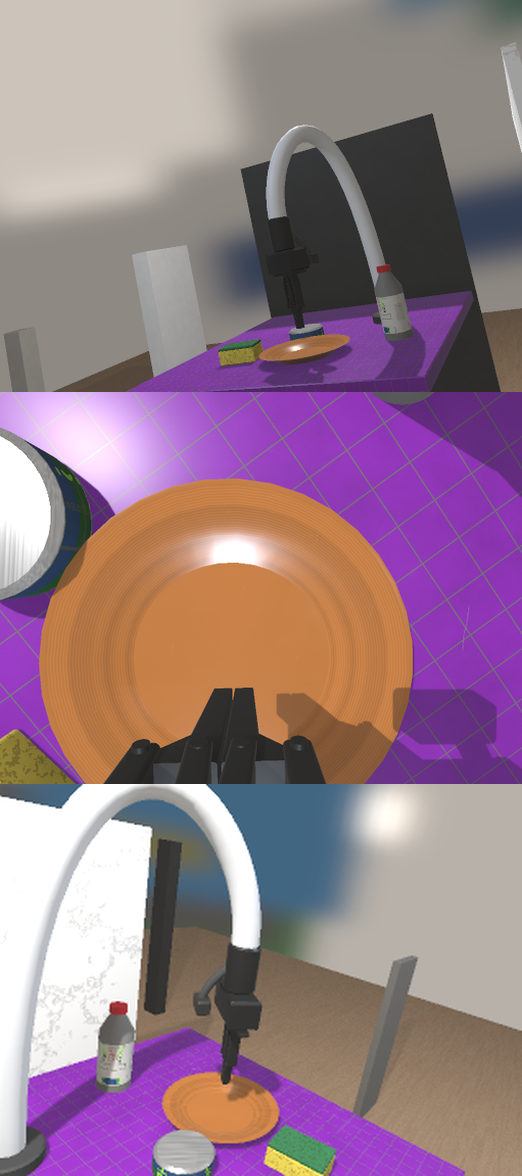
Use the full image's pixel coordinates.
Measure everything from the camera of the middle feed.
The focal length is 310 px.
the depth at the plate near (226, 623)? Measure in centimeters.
18.4
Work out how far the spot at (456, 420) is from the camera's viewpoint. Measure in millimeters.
186
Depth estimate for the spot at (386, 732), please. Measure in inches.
7.0
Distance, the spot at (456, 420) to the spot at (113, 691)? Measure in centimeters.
25.6
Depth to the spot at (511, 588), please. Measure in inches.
7.7
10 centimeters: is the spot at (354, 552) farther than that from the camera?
Yes
